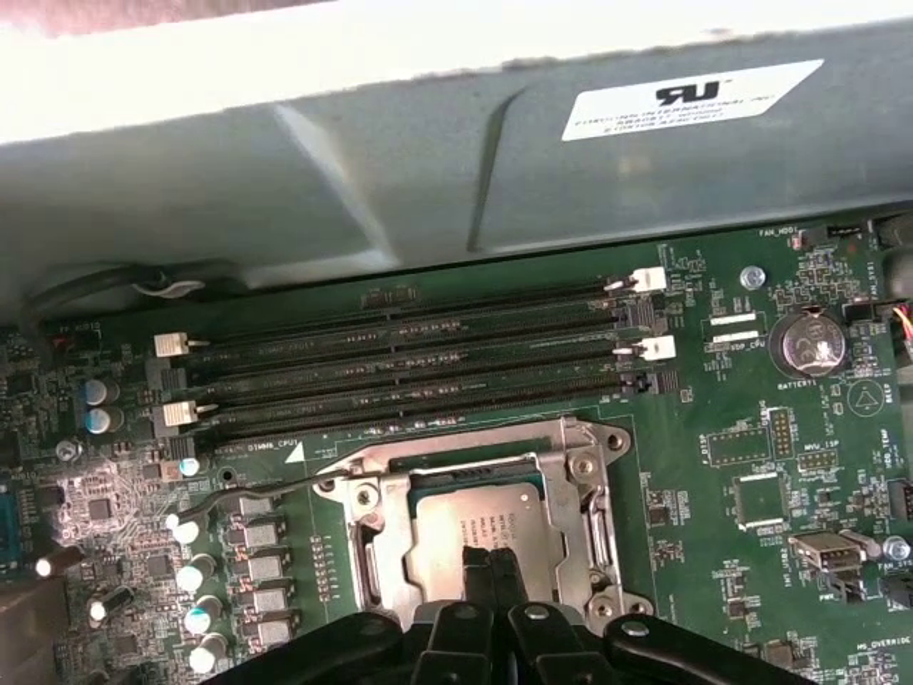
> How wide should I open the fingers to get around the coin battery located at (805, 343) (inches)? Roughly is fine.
Maybe 1in.
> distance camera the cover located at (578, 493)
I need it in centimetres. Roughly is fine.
The cover located at (578, 493) sits about 18cm away.
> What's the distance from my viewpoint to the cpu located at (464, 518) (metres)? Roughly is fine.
About 0.17m from the camera.
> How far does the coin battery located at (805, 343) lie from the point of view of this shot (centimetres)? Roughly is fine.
It's roughly 18cm from the lens.
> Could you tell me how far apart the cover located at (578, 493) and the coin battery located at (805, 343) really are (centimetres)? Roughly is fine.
Around 9cm, point to point.
